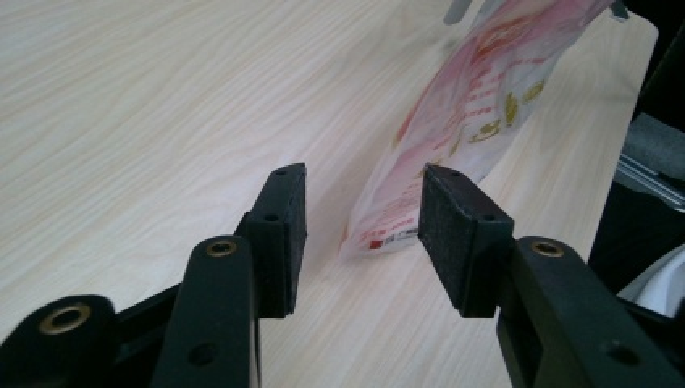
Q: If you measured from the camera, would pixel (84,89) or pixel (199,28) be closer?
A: pixel (84,89)
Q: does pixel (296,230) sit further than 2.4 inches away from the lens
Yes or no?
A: yes
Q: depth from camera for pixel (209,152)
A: 10.2 inches
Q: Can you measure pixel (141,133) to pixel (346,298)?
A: 7.6 inches
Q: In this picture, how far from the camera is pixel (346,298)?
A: 8.7 inches
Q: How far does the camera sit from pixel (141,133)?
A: 10.2 inches
